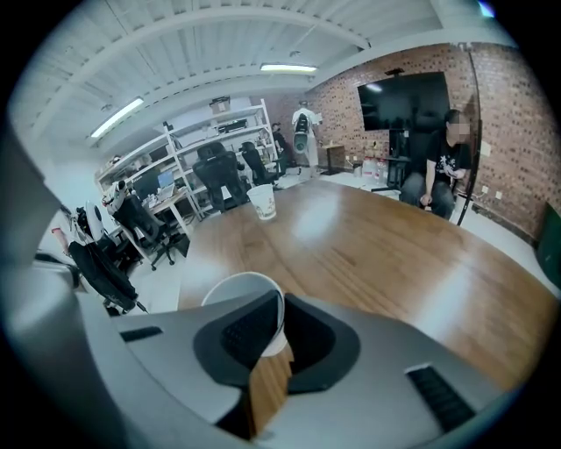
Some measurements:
[request] please estimate depth for the point at column 372, row 218
No need to be exact.
[reply] Approximately 0.3m.
[request] please estimate depth for the point at column 328, row 146
No need to be exact.
[reply] Approximately 3.0m.
[request] please estimate depth for the point at column 365, row 124
No need to be exact.
[reply] Approximately 1.5m.
[request] please estimate depth for the point at column 207, row 179
No need to be exact.
[reply] Approximately 1.4m.
[request] please estimate depth for the point at column 178, row 174
No need to be exact.
[reply] Approximately 2.1m.
[request] please estimate depth for the point at column 167, row 255
No need to be exact.
[reply] Approximately 1.5m.
[request] For the log: distance between the point at column 178, row 174 and the point at column 350, row 206? No need to be exact.
[reply] Approximately 3.0m.
